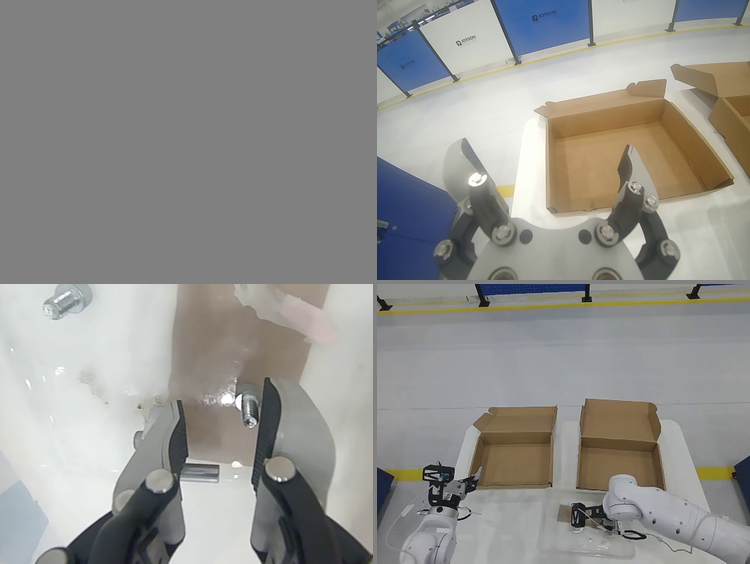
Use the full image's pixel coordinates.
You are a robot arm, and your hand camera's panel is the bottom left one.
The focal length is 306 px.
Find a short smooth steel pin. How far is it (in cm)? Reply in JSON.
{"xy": [201, 471], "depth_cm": 16.5}
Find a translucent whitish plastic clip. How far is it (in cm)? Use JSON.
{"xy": [280, 305], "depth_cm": 12.3}
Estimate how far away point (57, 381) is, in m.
0.152
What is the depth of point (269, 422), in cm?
11.0
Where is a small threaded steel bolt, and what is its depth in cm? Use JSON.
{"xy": [247, 407], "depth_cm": 14.0}
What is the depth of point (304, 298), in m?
0.121
